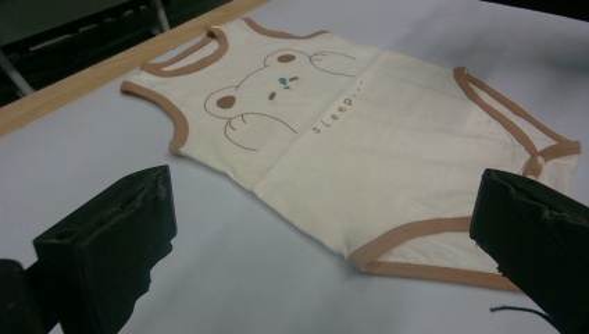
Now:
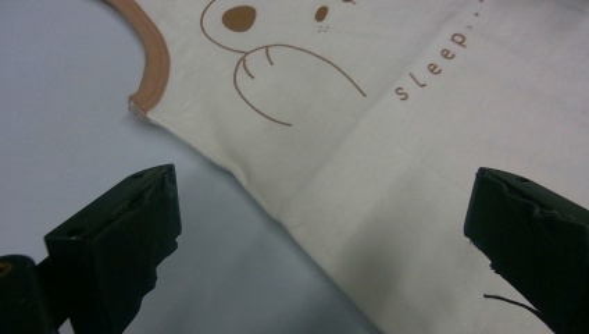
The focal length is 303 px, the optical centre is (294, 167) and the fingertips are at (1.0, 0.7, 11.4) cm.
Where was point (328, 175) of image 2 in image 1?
[277, 170]
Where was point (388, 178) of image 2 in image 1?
[309, 169]
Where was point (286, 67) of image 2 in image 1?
[253, 123]
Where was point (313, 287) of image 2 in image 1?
[273, 226]
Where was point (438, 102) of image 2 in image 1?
[336, 132]
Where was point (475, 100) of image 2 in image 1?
[356, 129]
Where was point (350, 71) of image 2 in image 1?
[288, 122]
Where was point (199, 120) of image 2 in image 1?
[207, 151]
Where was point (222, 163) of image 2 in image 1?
[221, 170]
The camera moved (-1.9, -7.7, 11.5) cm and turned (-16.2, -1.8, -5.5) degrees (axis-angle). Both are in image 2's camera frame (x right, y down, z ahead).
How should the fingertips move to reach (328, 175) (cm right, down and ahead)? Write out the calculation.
Match in image 1: (277, 170)
Lens distortion: small
Without the rotation = (277, 170) rotated by (16.2, 1.8, 5.5) degrees = (290, 81)
Disparity in y = 81 − 175 = -94 px
Pixels from centre = 81 − 167 = -86 px
Depth = (focal length × move down − pixels from centre × move ahead) / disparity = (303 × (-7.7) − (-86) × 11.5) / (-94) = (-2333.1 − (-989)) / (-94) = -1344.1 / (-94) = 14.3 cm
Right of the camera = (x − centre x) × depth / focal length = (328 − 294) × 14.3 / 303 = 1.6 cm
Down from the camera = (y − centre y) × depth / focal length = (175 − 167) × 14.3 / 303 = 0.4 cm
From the fingertips = (right, down, depth) − fingertips = (1.6, 0.4, 14.3) − (1.0, 0.7, 11.4) = (0.6, -0.3, 2.9) cm
If I closed now, would that point be between the fingertips? no
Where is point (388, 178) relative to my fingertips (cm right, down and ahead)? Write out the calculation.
Match in image 1: (309, 169)
Lens distortion: small
Without the rotation = (309, 169) rotated by (16.2, 1.8, 5.5) degrees = (323, 83)
Disparity in y = 83 − 178 = -95 px
Pixels from centre = 83 − 167 = -84 px
Depth = (focal length × move down − pixels from centre × move ahead) / disparity = (303 × (-7.7) − (-84) × 11.5) / (-95) = (-2333.1 − (-966)) / (-95) = -1367.1 / (-95) = 14.4 cm
Right of the camera = (x − centre x) × depth / focal length = (388 − 294) × 14.4 / 303 = 4.5 cm
Down from the camera = (y − centre y) × depth / focal length = (178 − 167) × 14.4 / 303 = 0.5 cm
From the fingertips = (right, down, depth) − fingertips = (4.5, 0.5, 14.4) − (1.0, 0.7, 11.4) = (3.5, -0.2, 3.0) cm
If I closed now, would that point be between the fingertips? no
